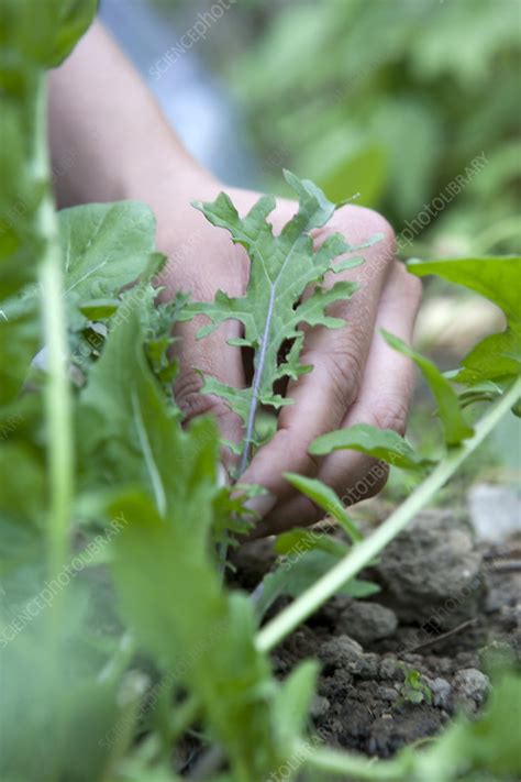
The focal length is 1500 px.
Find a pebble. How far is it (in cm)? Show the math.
Pixel: (366, 620)
Opposite edges: (336, 618), (397, 625)
Apparent span = √((397 - 336)² + (625 - 618)²) = 61 px
Real span ≈ 1.8 cm
Depth = focal length · real span / apparent span = 1500 · 1.8 / 61 = 44.3 cm
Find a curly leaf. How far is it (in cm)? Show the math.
Pixel: (276, 290)
Opposite edges: (243, 460), (296, 178)
Apparent span = √((296 - 243)² + (460 - 178)²) = 287 px
Real span ≈ 8.0 cm
Depth = focal length · real span / apparent span = 1500 · 8.0 / 287 = 41.8 cm
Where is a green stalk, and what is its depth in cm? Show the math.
Pixel: (56, 358)
Opposite edges: (43, 76), (56, 573)
Apparent span = √((56 - 43)² + (573 - 76)²) = 497 px
Real span ≈ 9.9 cm
Depth = focal length · real span / apparent span = 1500 · 9.9 / 497 = 29.9 cm
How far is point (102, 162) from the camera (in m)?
0.626
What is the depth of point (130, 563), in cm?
28.6
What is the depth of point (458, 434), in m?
0.358
